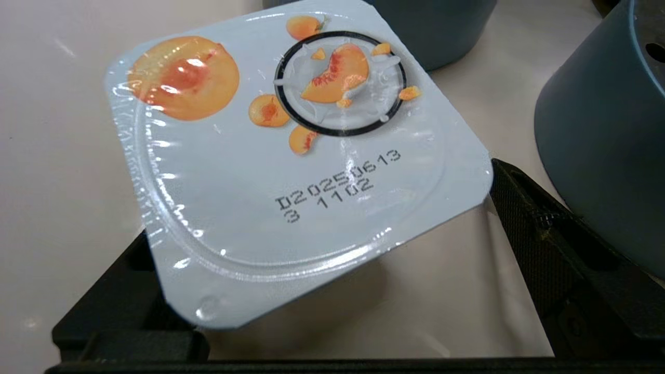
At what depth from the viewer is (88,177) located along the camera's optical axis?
0.13 m

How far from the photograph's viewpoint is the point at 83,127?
13.7 centimetres

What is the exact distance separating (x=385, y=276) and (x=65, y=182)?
124 millimetres

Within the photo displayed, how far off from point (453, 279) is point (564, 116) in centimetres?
7.7

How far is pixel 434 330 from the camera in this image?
113mm

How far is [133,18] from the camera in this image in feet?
0.54

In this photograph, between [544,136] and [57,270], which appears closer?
[57,270]

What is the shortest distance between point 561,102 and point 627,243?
0.06 meters

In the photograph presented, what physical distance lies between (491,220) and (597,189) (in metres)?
0.04

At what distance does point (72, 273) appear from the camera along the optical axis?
11.2 centimetres

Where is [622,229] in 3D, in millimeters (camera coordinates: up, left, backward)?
(-16, -109, -127)

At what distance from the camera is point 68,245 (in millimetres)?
116

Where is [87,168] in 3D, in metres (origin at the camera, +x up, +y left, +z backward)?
(0.007, 0.095, -0.129)

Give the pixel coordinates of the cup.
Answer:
(291, 171)

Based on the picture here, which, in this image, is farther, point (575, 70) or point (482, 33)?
point (482, 33)

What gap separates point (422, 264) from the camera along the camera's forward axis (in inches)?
4.82

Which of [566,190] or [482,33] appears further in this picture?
[482,33]

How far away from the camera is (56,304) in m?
0.11
